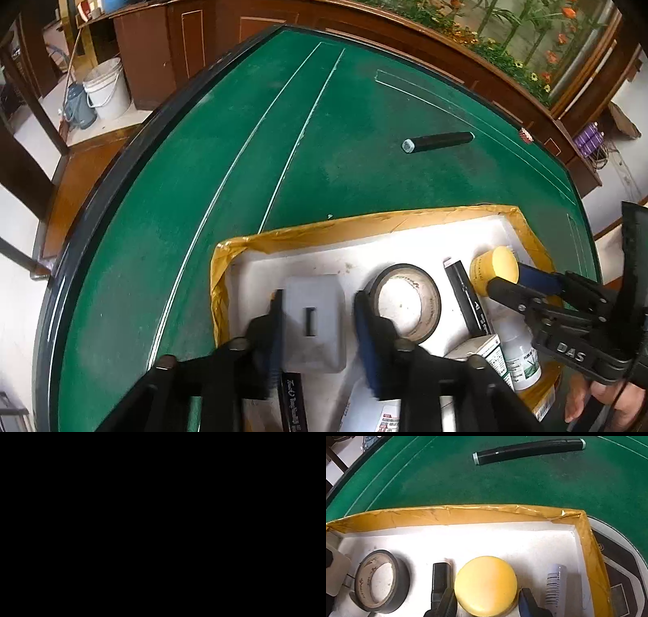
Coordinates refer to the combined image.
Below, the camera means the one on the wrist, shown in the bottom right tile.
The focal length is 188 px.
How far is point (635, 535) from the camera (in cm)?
14.3
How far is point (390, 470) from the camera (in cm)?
24.5
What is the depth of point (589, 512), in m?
0.162
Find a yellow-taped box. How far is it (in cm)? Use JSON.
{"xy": [440, 514], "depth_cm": 14.4}
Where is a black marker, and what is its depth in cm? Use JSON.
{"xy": [440, 579], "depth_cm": 13.9}
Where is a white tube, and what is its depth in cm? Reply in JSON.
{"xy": [556, 590], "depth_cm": 12.5}
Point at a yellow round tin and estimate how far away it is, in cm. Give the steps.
Location: (486, 585)
Opposite edges: (454, 587), (518, 587)
Size in the image = 518 - 454 = 64 px
Actual size ≈ 3.8 cm
Depth = focal length × actual size / size in the image = 188 × 3.8 / 64 = 11.2 cm
